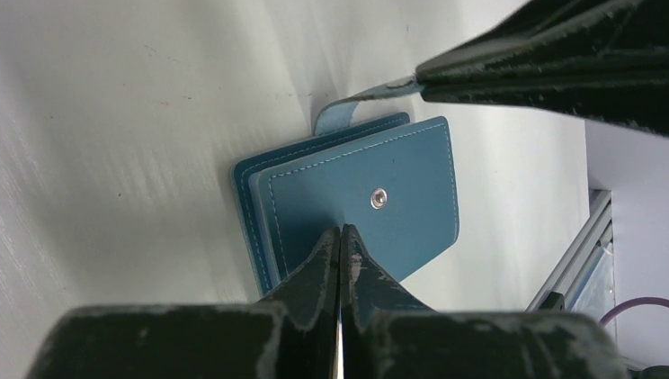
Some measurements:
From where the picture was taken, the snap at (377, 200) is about 16.2 cm away.
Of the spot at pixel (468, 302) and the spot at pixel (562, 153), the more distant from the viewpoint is the spot at pixel (562, 153).
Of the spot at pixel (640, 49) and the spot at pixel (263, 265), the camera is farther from the spot at pixel (263, 265).
